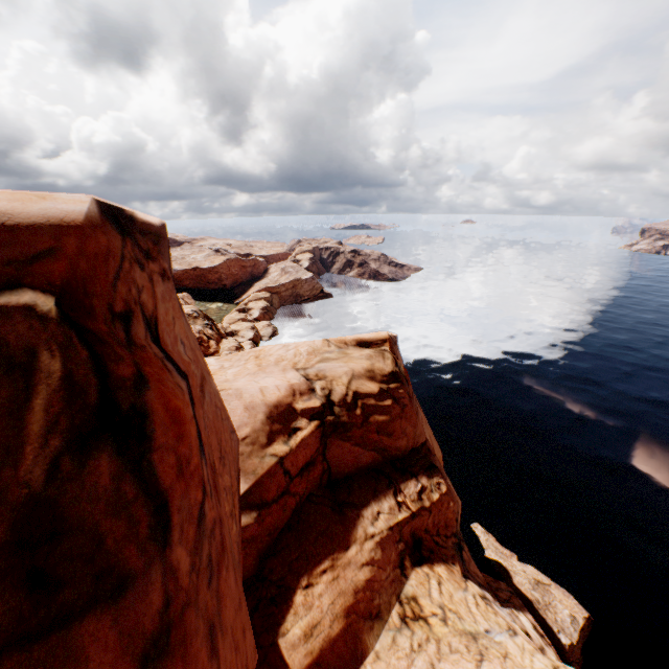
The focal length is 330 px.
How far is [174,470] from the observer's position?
2992 millimetres

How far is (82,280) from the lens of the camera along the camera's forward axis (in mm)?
3061

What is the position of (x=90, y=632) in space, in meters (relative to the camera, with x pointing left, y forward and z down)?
(1.36, 1.86, 1.66)

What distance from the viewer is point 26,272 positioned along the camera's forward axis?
8.74 feet

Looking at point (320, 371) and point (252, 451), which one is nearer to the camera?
point (252, 451)

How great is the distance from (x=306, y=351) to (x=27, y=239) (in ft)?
56.6

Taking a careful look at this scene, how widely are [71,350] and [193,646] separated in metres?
2.56

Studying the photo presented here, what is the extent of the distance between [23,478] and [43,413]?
407 millimetres

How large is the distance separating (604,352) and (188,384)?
79.0 meters

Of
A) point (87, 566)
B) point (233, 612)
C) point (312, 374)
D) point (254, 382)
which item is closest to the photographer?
point (87, 566)

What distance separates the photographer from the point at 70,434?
2270 mm

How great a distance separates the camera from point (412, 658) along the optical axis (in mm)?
11023

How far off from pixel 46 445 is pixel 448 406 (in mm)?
50339

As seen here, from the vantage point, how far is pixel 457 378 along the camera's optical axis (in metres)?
55.0

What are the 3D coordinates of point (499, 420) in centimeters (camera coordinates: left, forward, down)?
(-2206, 4481, 1155)

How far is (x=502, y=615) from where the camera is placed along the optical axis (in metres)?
13.5

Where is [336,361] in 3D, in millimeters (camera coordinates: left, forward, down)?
(-91, 19438, 1549)

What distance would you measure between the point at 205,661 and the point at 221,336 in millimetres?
61868

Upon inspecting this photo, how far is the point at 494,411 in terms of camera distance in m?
46.8

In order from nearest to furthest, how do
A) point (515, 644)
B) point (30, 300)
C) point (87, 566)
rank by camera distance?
1. point (87, 566)
2. point (30, 300)
3. point (515, 644)

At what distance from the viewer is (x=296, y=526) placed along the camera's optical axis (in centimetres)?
1288

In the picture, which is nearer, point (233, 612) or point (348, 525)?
point (233, 612)
